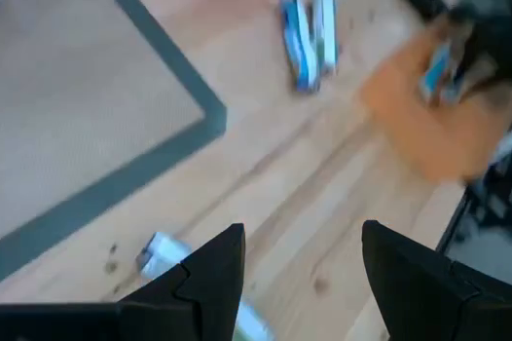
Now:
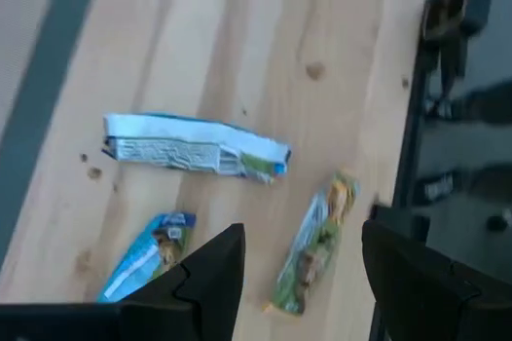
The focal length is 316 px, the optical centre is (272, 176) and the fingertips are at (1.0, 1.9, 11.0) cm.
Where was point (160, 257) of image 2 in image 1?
out of view
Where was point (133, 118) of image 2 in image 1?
[173, 246]
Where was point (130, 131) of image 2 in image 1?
[166, 256]
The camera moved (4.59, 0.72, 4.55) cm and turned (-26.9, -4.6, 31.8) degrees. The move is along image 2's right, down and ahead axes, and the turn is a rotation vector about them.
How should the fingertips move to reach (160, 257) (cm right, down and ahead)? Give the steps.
Same point in image 1: out of view, so can't triangulate
Depth by eye: about 21.8 cm
Right of the camera = (x - centre x) * depth / focal length = (160 - 272) * 21.8 / 316 = -7.7 cm
Down from the camera = (y - centre y) * depth / focal length = (257 - 176) * 21.8 / 316 = 5.6 cm
From the fingertips = (right, down, depth) - fingertips = (-7.7, 5.6, 21.8) - (1.0, 1.9, 11.0) = (-8.7, 3.7, 10.8) cm
If I closed now, would that point be between the fingertips? no
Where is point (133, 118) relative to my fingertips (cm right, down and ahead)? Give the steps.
Same point in image 1: (173, 246)
Lens distortion: small
With the camera's turn undone = (173, 246) rotated by (26.9, 4.6, -31.8) degrees = (211, 136)
Shift in x = 211 - 133 = 78 px
Pixels from centre = 211 - 272 = -61 px
Depth = (focal length * move right - pixels from centre * move ahead) / shift = (316 * 4.59 - (-61) * 4.55) / 78 = (1450.44 - (-277.55)) / 78 = 1727.99 / 78 = 22.2 cm
Right of the camera = (x - centre x) * depth / focal length = (133 - 272) * 22.2 / 316 = -9.8 cm
Down from the camera = (y - centre y) * depth / focal length = (118 - 176) * 22.2 / 316 = -4.1 cm
From the fingertips = (right, down, depth) - fingertips = (-9.8, -4.1, 22.2) - (1.0, 1.9, 11.0) = (-10.8, -6.0, 11.2) cm
If I closed now, would that point be between the fingertips? no
